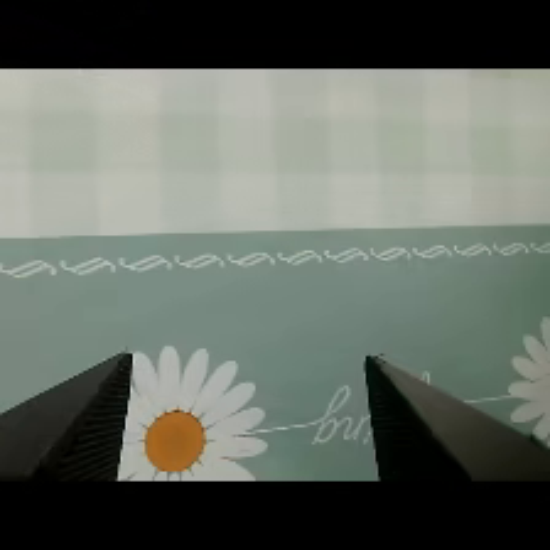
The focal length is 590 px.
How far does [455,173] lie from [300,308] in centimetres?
15.9

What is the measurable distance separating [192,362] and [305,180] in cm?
14.4

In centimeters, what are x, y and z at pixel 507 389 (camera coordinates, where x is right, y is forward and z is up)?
(18.9, 44.4, -7.9)

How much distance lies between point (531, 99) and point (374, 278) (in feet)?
0.649

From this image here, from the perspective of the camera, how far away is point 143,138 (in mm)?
370

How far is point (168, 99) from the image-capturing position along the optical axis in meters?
0.376

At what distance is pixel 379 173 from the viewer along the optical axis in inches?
16.48

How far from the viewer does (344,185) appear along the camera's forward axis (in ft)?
1.346

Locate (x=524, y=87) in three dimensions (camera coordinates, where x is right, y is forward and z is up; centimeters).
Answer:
(20.8, 45.8, 15.4)

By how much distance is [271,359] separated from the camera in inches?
15.33

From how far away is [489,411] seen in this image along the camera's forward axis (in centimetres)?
44.0

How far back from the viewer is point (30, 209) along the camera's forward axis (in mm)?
349

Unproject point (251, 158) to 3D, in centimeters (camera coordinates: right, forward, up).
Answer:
(-0.3, 39.1, 8.4)

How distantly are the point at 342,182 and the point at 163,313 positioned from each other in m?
0.153

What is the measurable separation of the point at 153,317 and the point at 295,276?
0.324 feet

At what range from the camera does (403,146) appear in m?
0.425

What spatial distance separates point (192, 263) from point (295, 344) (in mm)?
88

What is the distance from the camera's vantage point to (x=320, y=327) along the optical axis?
0.401 metres
